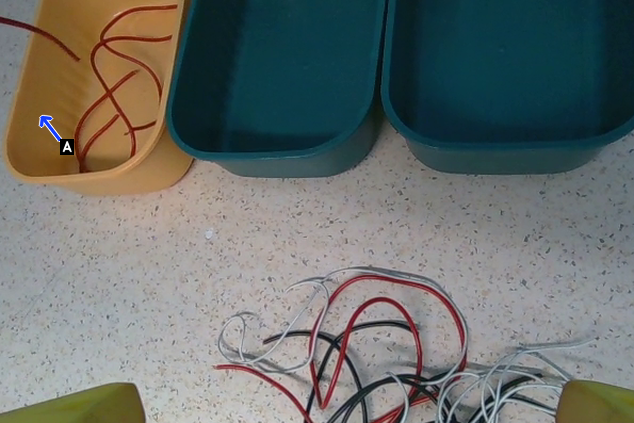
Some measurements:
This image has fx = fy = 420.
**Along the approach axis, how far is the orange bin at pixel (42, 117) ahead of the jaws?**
about 33.3 cm

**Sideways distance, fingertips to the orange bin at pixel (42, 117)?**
28.4 cm to the left

